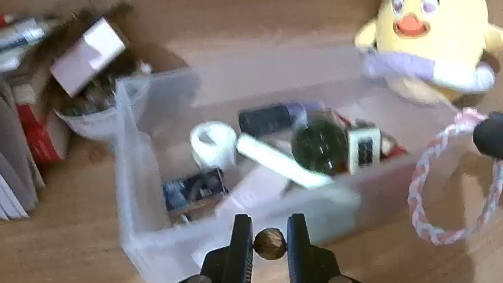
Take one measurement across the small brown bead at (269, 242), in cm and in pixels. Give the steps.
Real size ≈ 1.4 cm
Edge pixels: (267, 228), (272, 260)
Size in pixels = √((272 − 267)² + (260 − 228)²) = 32 px
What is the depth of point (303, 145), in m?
0.22
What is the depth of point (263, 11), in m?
0.35
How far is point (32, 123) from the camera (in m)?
0.22
